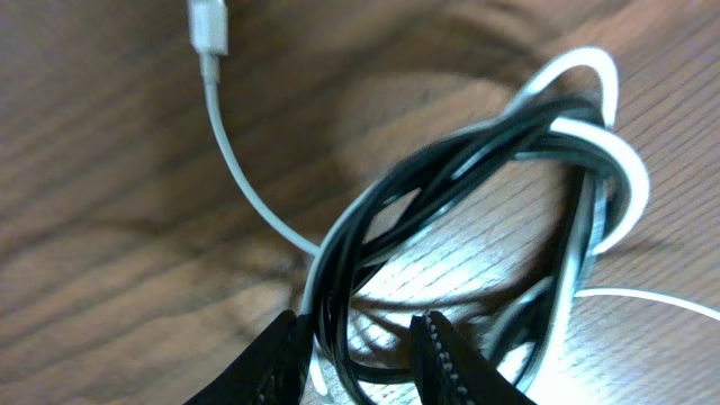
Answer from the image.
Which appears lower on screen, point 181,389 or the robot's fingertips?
point 181,389
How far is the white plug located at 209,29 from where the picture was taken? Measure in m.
0.109 meters
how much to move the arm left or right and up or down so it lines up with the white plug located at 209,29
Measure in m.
0.045 meters left; 0.071 meters up
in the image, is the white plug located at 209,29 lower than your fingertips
no
